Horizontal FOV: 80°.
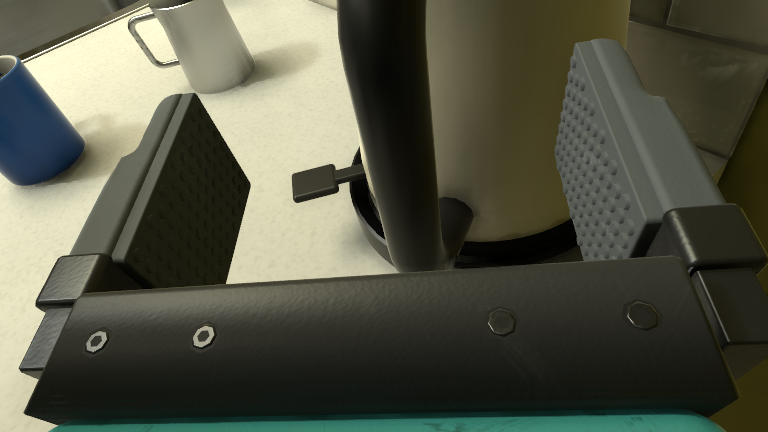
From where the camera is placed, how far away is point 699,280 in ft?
0.226

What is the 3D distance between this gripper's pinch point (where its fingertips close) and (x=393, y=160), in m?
0.015

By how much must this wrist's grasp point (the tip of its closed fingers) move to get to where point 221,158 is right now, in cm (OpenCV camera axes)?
(-4.7, 0.9, 0.2)

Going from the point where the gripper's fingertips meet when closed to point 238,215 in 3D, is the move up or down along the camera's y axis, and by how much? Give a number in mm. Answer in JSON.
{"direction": "down", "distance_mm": 25}

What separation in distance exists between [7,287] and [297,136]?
25.4 centimetres

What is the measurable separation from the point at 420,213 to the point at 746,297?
0.335ft

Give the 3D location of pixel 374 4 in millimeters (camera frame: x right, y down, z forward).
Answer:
(-2, -51, 112)

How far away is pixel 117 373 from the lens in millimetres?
67

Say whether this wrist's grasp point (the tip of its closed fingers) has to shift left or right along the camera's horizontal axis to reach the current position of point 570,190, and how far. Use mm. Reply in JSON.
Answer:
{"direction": "right", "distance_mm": 48}

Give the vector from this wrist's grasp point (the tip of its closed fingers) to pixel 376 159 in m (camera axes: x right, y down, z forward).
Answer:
(-0.003, 0.008, 0.015)

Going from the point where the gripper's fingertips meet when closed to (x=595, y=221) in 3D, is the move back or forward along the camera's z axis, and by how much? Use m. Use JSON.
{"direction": "back", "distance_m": 0.029}

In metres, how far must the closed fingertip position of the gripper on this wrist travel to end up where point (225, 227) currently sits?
0.053

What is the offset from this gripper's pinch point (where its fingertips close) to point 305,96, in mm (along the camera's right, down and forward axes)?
(-79, -94, 331)

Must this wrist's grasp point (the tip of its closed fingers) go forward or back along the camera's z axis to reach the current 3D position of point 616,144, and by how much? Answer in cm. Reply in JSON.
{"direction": "back", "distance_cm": 4.2}

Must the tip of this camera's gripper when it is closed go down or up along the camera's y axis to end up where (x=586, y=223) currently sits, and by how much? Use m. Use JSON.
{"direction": "down", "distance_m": 0.027}

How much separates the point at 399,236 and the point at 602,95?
89mm

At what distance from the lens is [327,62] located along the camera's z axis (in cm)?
49.8

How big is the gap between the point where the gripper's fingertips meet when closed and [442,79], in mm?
74

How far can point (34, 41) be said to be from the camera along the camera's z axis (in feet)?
3.450

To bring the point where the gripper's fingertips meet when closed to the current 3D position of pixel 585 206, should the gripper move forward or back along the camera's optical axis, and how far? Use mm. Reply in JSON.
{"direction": "back", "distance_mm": 20}
